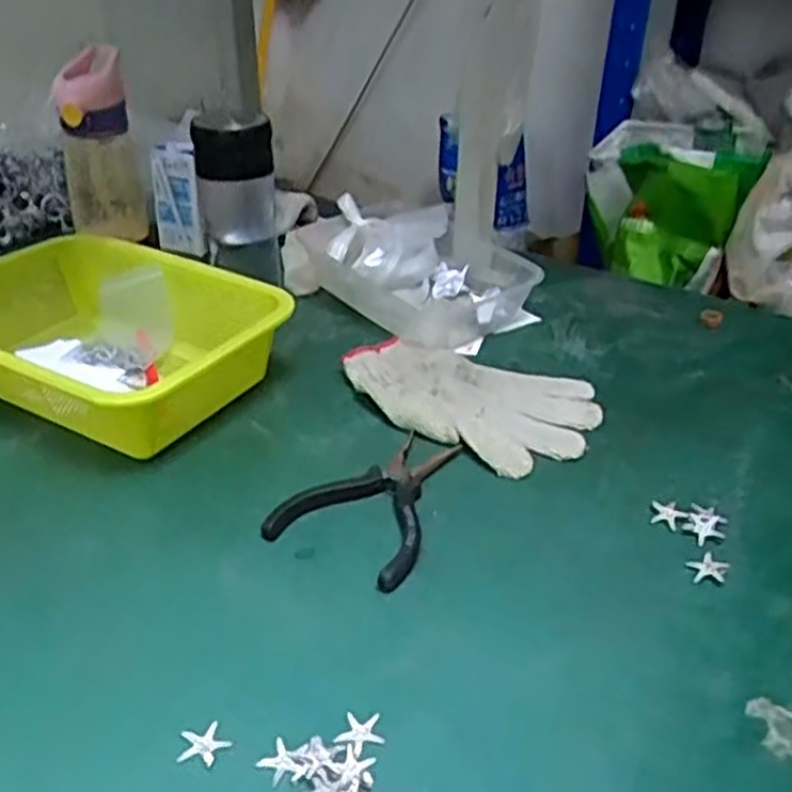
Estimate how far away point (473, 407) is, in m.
0.636
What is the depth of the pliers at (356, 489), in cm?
54.0
